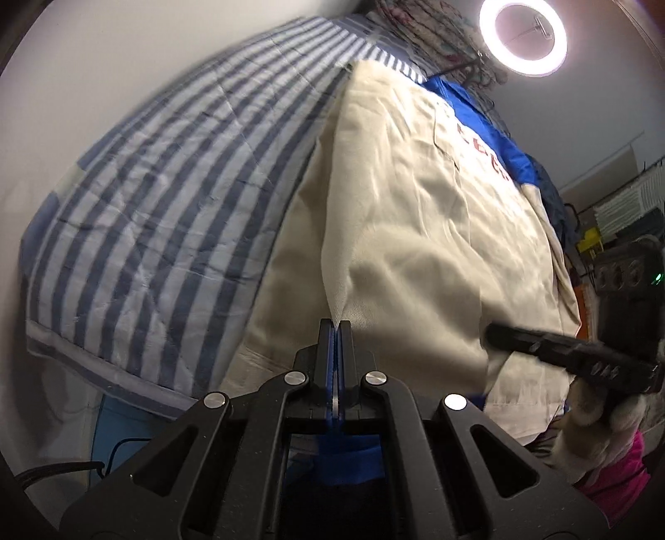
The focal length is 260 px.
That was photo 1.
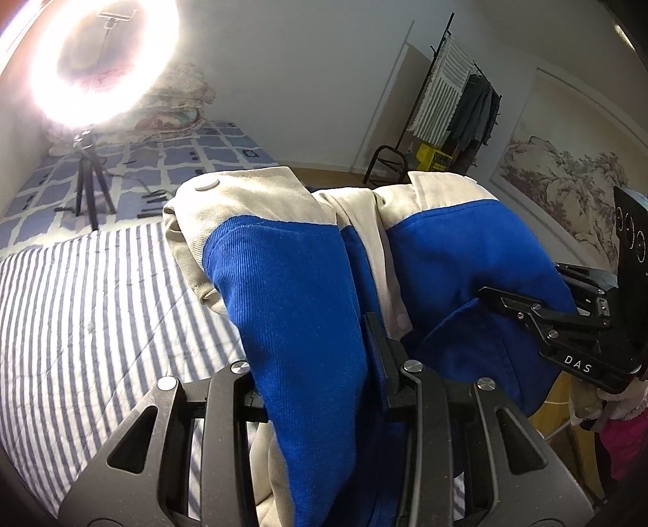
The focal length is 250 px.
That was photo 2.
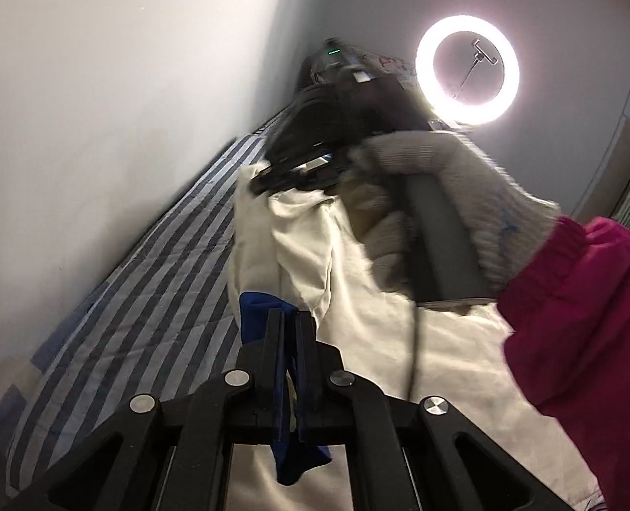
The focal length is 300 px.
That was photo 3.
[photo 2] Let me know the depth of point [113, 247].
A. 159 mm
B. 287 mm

B

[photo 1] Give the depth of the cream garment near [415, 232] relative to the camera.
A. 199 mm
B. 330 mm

A

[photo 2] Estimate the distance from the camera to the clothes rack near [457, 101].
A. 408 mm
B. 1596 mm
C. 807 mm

B

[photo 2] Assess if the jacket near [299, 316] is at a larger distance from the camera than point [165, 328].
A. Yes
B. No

B

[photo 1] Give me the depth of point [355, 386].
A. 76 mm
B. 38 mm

A

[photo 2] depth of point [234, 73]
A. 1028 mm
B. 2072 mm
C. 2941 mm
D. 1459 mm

A

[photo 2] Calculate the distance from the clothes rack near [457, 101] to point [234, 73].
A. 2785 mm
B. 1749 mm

B

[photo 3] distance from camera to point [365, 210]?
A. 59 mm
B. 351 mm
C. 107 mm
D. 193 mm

D

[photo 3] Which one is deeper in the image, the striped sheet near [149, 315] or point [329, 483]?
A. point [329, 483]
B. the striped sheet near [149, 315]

B

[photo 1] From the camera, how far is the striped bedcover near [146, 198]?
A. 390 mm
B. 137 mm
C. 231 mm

B

